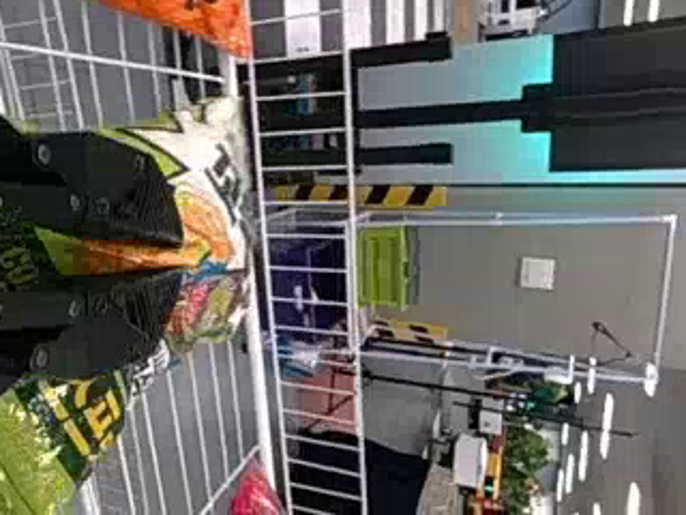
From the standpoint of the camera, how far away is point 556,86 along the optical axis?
3.503ft

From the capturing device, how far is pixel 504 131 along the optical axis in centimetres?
191.1

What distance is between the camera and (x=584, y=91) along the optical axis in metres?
1.05

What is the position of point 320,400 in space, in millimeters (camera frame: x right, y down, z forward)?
(-133, 831, 2708)

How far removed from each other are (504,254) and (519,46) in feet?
2.67

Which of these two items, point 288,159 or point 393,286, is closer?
point 288,159

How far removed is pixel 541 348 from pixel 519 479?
5.81 meters

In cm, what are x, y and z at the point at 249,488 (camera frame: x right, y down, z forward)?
(-7.9, 19.6, 39.2)

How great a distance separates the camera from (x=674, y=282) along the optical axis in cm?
175.0

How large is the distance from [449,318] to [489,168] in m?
0.69

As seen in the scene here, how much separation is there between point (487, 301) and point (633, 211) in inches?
25.79

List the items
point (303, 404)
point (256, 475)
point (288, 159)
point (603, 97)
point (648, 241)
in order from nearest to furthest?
point (256, 475) → point (603, 97) → point (288, 159) → point (648, 241) → point (303, 404)

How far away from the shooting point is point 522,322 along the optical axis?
78.10 inches

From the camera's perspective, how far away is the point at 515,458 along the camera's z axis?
21.980 ft

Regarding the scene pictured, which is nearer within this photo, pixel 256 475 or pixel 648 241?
pixel 256 475

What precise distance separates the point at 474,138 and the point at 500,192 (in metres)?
0.25

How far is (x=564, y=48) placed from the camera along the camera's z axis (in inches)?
44.26

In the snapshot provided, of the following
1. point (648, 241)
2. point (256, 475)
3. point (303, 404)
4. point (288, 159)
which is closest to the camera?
point (256, 475)

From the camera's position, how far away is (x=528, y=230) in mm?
1893

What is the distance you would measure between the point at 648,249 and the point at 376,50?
1248 mm

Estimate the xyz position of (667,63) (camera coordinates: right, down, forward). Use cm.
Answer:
(73.6, -44.1, 104.8)

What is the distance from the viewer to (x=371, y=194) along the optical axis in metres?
2.10

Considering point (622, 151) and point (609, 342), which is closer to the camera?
point (622, 151)
